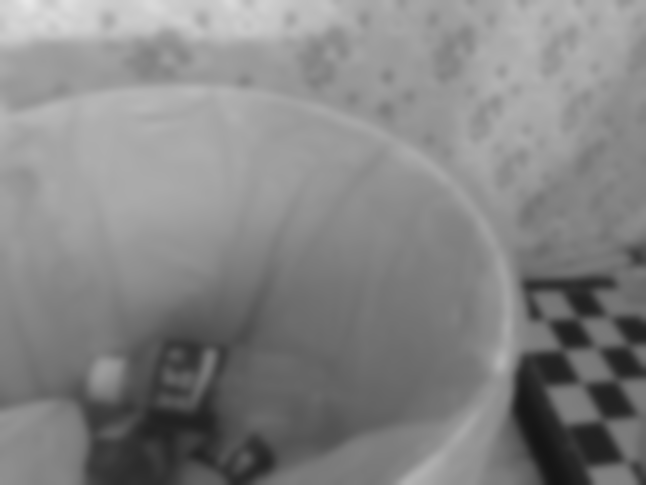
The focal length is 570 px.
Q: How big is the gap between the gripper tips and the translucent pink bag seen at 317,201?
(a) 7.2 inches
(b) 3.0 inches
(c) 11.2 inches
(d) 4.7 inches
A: (c)
